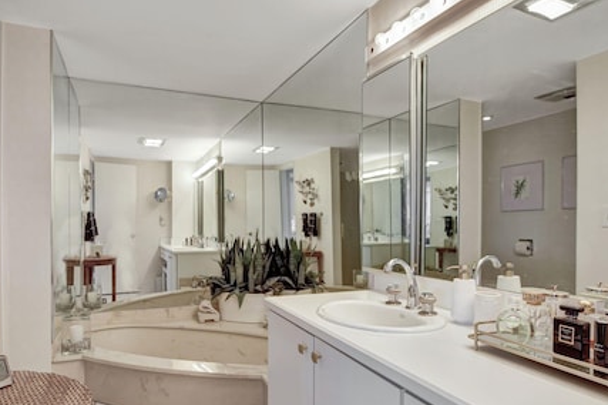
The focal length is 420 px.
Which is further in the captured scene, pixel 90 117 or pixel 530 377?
pixel 90 117

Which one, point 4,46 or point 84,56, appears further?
point 84,56

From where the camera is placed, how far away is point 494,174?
1.53 meters

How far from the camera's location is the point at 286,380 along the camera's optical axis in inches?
66.8

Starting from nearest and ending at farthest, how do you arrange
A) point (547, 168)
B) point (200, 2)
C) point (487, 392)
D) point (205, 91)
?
point (487, 392), point (547, 168), point (200, 2), point (205, 91)

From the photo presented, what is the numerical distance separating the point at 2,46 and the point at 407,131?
225 cm

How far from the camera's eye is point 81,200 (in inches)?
140

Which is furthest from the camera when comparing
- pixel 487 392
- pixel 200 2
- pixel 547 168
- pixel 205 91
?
pixel 205 91

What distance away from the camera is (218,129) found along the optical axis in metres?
4.26

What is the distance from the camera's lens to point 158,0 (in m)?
2.09

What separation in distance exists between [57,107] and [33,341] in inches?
55.0

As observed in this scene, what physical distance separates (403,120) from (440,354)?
1.22m

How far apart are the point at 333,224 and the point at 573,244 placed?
76.7 inches

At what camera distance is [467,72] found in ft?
5.41

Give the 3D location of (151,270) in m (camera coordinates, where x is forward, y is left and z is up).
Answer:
(4.41, 1.62, -0.72)

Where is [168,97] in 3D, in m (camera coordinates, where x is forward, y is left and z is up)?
(3.57, 1.15, 0.89)

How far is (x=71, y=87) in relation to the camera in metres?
3.21

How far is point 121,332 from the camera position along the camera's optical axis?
3100 millimetres

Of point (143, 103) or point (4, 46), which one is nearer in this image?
point (4, 46)

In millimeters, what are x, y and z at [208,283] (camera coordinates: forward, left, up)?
(3382, 777, -660)

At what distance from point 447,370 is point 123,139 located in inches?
160

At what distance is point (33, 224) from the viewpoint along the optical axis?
2309 mm

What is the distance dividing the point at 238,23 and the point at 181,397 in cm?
214
